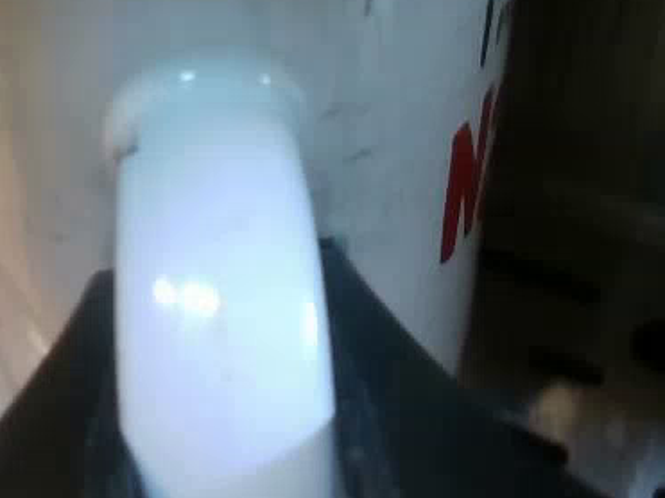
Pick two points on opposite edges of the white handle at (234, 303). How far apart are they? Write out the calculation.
True size ≈ 1.6 cm
Endpoints: (115, 303), (323, 303)
Apparent size = 323 − 115 = 208 px
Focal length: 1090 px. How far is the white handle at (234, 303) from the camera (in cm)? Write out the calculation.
Depth = focal length × true size / apparent size = 1090 × 1.6 / 208 = 8.4 cm
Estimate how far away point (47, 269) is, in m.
0.123
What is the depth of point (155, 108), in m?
0.103
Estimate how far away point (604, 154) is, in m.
0.178
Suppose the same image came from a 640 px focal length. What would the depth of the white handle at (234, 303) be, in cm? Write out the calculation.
Depth = focal length × true size / apparent size = 640 × 1.6 / 208 = 4.9 cm
